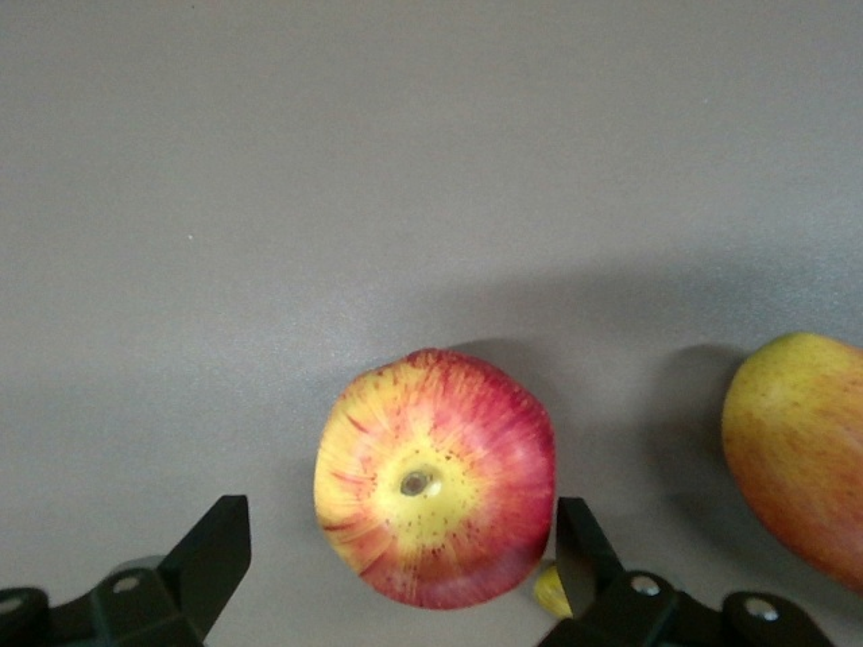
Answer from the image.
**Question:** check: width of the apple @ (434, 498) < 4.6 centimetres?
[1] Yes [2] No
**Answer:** 2

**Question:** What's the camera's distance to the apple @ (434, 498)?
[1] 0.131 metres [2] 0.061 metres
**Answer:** 1

